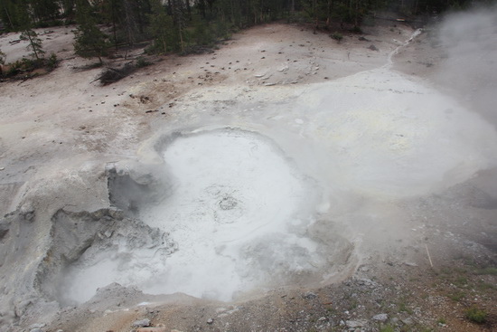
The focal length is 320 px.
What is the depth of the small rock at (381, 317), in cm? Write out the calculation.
Opposite edges: (372, 317), (388, 317)
Real span ≈ 33.5 cm
Span in the image = 388 - 372 = 16 px
Depth = focal length · real span / span in the image = 320 · 33.5 / 16 = 670.0 cm
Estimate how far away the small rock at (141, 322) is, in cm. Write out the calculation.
Opposite edges: (133, 324), (150, 321)
Real span ≈ 39.5 cm
Span in the image = √((150 - 133)² + (324 - 321)²) = 17 px
Depth = focal length · real span / span in the image = 320 · 39.5 / 17 = 743.5 cm
